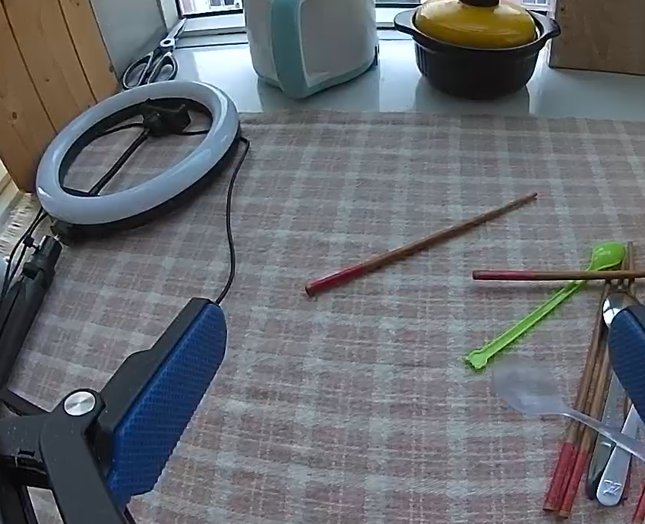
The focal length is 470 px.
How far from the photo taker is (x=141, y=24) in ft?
2.104

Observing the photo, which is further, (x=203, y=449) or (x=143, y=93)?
(x=143, y=93)

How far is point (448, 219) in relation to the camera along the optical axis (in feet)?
1.278

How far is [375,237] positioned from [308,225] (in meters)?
0.061

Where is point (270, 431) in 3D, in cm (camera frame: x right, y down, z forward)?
(-3.8, 11.4, 29.8)

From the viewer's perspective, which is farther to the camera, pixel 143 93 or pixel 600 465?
pixel 143 93

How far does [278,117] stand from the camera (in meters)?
0.520

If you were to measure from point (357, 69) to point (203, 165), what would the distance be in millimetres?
242

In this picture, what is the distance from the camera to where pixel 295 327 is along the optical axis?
346 millimetres

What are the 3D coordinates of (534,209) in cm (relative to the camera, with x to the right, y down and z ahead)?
(18.6, -4.3, 38.2)

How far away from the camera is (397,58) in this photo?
1.918ft

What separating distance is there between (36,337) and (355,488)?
29.8 cm

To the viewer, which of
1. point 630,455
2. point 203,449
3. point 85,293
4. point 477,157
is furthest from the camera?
point 477,157

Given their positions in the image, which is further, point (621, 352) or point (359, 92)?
point (359, 92)

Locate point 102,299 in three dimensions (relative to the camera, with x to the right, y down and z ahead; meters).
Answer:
(-0.195, 0.040, 0.383)

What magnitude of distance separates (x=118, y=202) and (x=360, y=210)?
0.737 ft

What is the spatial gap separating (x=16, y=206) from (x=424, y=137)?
48.8 cm

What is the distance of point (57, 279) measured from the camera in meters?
0.402

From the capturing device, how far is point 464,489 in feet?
0.835

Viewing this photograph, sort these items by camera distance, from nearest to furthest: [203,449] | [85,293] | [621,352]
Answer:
[621,352] → [203,449] → [85,293]

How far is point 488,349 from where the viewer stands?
1.013 ft

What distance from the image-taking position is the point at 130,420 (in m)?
0.076

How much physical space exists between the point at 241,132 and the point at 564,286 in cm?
37.1
